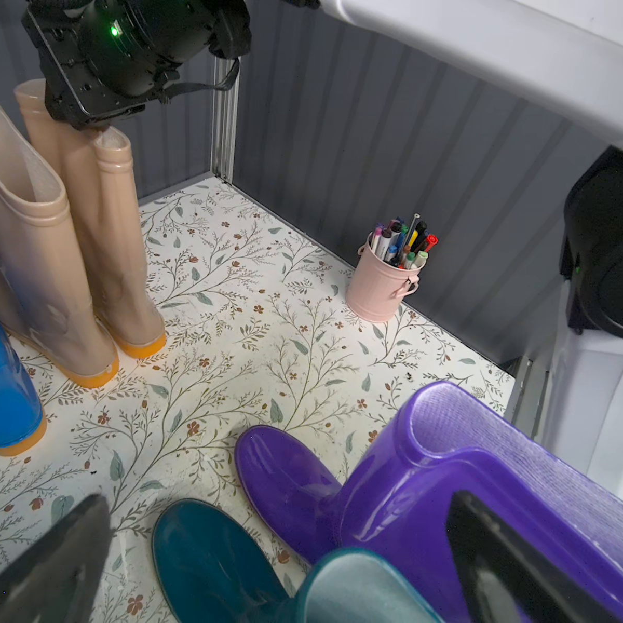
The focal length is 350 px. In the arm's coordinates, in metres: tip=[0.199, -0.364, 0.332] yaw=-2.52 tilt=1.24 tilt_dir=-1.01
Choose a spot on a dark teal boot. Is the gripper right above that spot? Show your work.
Dark teal boot: pixel (219, 580)
Going straight down, the gripper lands at: (215, 620)
Error right in the picture ≈ -0.002 m
Error up in the picture ≈ 0.019 m
Picture right, in the arm's axes = (cos(yaw), sin(yaw)) = (cos(-2.52), sin(-2.52)) = (-0.813, -0.582)
Picture up, in the arm's axes = (-sin(yaw), cos(yaw)) = (0.582, -0.813)
Move = error right × picture right + error up × picture up = -0.002 × (-0.813, -0.582) + 0.019 × (0.582, -0.813) = (0.013, -0.014) m
Target = tip + move = (0.199, -0.364) + (0.013, -0.014) = (0.212, -0.378) m
Length of the move = √(0.013² + (-0.014)²) = 0.019 m
Lined up (within 0.02 m)? 0.019 < 0.02, so yes
